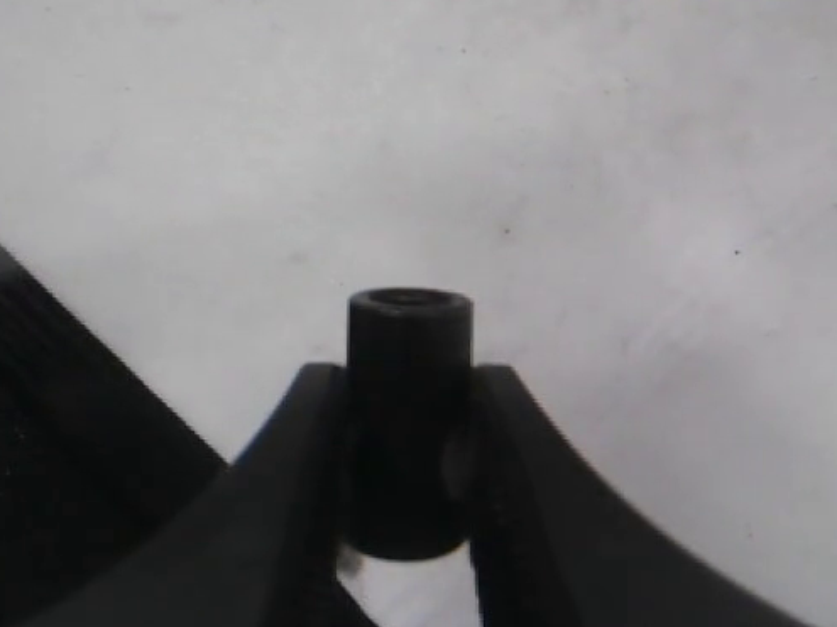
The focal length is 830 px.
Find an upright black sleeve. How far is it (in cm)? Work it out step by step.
Pixel: (411, 328)
Endpoints: (405, 560), (411, 288)
Span in the image = sqrt((411 - 405)^2 + (560 - 288)^2) = 272 px
True span: about 3.6 cm
Depth = focal length * true span / span in the image = 830 * 3.6 / 272 = 11.0 cm
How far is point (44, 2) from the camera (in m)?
0.283
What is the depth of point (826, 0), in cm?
29.5
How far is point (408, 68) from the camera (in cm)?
29.0
